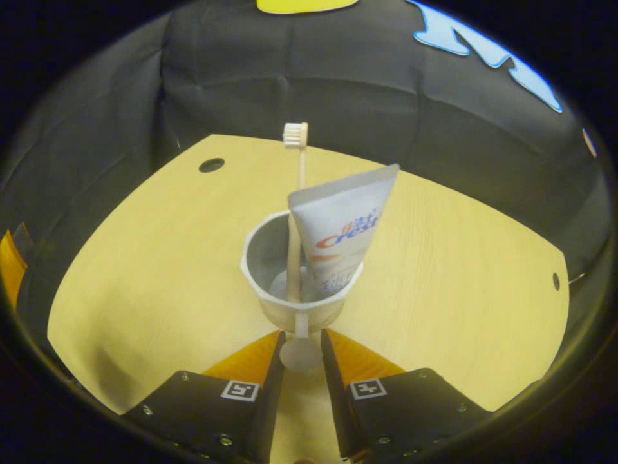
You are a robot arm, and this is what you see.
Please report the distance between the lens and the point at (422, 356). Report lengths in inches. Roughly 6.5 inches.
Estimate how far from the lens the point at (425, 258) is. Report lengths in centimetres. Roughly 25.3 centimetres.
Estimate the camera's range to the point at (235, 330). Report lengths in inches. Roughly 7.3 inches.
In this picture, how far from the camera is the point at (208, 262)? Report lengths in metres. Roughly 0.240 metres.
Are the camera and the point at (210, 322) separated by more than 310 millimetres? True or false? False.
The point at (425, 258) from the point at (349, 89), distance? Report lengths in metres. Roughly 0.406 metres.
